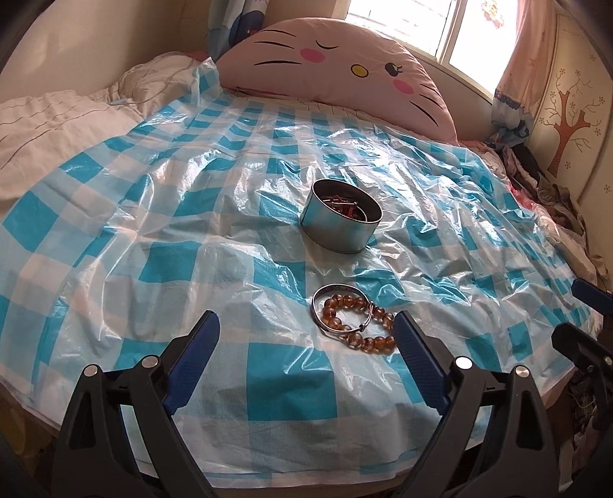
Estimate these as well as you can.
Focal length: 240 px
Q1. Looking at this photo, would you say pixel (296,218) is nearer to the camera than pixel (404,349)? Write 1 for yes and 0 for no.
A1. 0

Q2. Depth to pixel (189,254), please. (Unit: m) Number only.
A2. 0.206

Q3. How far do you reckon pixel (189,254) is from pixel (252,176)? (Unit: m) Number only.
A3. 0.169

